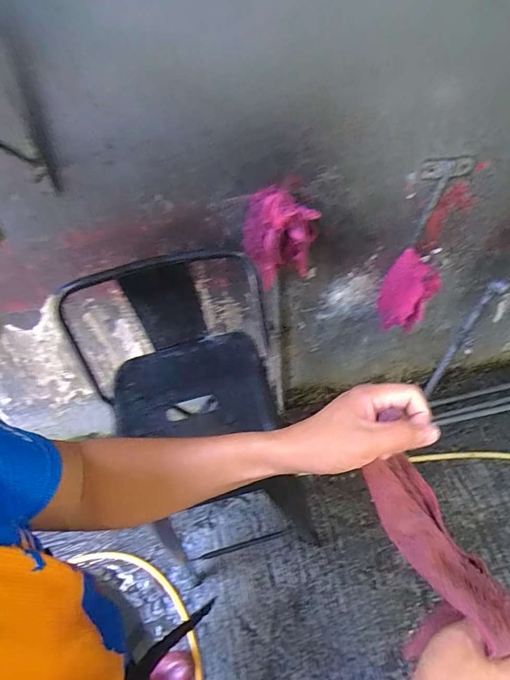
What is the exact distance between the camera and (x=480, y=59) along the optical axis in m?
0.671

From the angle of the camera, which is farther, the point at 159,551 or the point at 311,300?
the point at 159,551

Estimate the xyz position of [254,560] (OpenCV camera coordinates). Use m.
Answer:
(-0.001, 0.705, 1.241)

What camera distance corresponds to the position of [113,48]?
2.046ft

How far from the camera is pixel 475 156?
2.544ft

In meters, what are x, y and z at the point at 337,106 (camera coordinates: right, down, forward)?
(0.144, -0.410, 0.682)

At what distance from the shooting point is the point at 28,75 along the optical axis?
53.7cm

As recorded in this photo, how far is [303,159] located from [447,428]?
1.170 m

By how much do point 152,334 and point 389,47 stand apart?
648mm

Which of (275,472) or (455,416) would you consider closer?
(275,472)

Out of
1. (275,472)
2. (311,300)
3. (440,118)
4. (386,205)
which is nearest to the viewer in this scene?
(275,472)

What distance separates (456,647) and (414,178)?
0.770 metres

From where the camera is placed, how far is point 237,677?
1.100 m

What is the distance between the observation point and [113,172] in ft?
2.247

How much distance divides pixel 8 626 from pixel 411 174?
2.907 feet

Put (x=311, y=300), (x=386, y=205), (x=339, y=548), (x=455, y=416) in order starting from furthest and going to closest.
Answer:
(x=455, y=416), (x=339, y=548), (x=311, y=300), (x=386, y=205)

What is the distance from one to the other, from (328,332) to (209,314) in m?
0.367

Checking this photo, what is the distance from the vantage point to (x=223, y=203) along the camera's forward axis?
768mm

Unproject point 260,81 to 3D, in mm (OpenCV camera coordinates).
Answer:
(10, -416, 624)

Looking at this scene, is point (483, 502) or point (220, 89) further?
point (483, 502)

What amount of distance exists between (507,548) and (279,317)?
1052 millimetres

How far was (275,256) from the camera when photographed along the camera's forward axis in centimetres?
80.5

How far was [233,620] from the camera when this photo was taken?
3.843 feet
